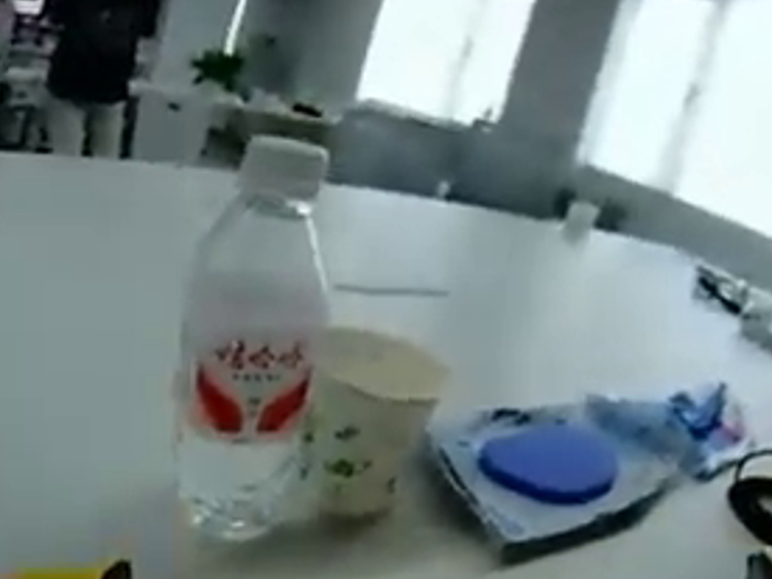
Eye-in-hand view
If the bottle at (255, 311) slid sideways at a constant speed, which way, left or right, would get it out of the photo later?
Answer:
right
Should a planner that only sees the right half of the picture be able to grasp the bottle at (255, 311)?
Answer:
no
